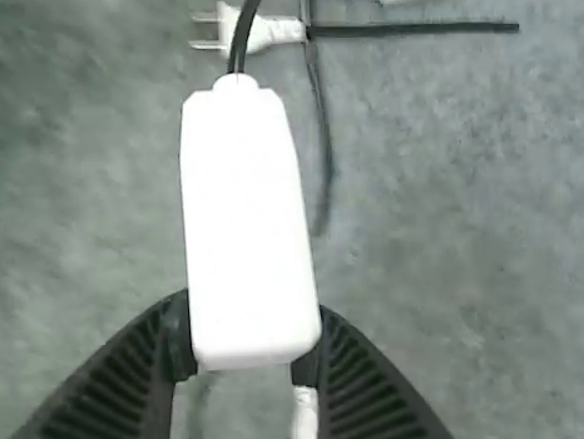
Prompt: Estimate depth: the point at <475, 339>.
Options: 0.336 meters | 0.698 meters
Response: 0.336 meters

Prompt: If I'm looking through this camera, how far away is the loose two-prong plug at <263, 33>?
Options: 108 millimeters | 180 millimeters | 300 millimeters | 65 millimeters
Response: 300 millimeters

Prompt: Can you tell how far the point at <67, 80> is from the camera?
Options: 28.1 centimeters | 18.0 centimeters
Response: 28.1 centimeters

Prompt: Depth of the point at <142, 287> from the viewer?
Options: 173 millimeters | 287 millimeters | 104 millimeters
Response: 287 millimeters

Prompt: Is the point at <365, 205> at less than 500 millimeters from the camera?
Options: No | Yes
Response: Yes

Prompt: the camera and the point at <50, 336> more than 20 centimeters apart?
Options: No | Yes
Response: Yes

